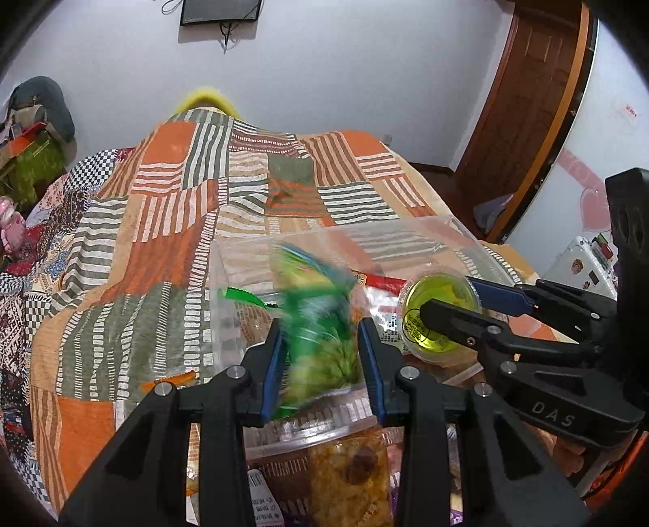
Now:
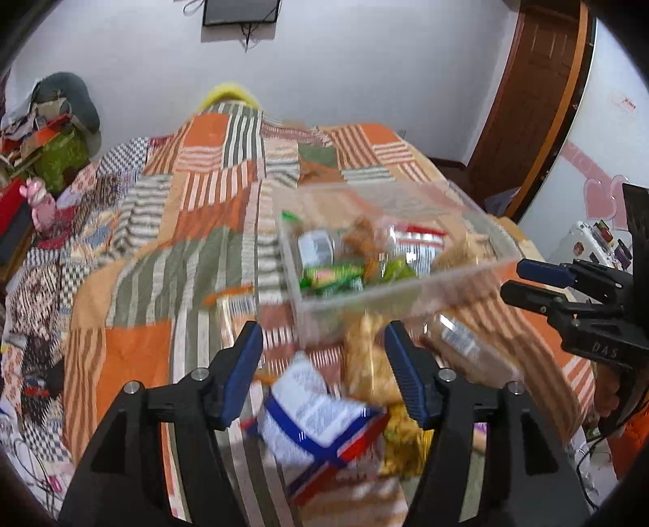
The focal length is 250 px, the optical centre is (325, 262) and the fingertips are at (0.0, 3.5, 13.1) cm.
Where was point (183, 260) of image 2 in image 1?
[121, 324]
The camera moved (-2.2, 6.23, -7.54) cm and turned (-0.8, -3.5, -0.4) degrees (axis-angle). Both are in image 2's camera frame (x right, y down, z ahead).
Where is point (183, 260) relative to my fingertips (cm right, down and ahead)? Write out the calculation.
Match in image 1: (121, 324)
Lens distortion: too large to triangulate
Estimated depth ≈ 27.1 cm
Right of the camera ≈ -17.4 cm
Down from the camera ≈ -0.2 cm
From the fingertips = (right, down, depth) − fingertips = (-17.4, -0.2, 27.1) − (0.0, 3.5, 13.1) = (-17.4, -3.7, 14.0) cm
If I closed now, would that point be between the fingertips? no
